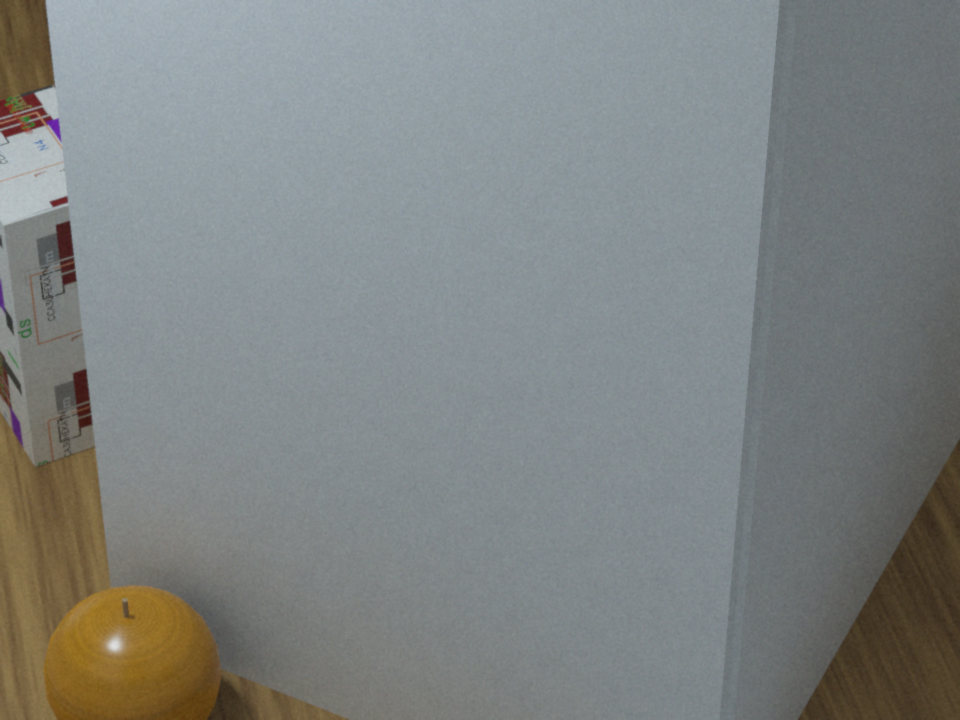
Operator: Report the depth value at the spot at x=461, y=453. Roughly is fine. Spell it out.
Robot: one hundred twenty-four centimetres
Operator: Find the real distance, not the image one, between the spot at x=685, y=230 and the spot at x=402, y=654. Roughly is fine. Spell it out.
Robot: thirty-one centimetres
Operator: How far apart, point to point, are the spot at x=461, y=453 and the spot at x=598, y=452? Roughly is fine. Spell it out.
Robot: seven centimetres
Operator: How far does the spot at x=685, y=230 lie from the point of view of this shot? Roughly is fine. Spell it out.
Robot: one hundred eleven centimetres
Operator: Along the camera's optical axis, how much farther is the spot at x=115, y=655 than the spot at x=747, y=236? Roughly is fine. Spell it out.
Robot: twenty-three centimetres
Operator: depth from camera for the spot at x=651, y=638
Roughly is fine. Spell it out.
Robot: one hundred twenty-five centimetres
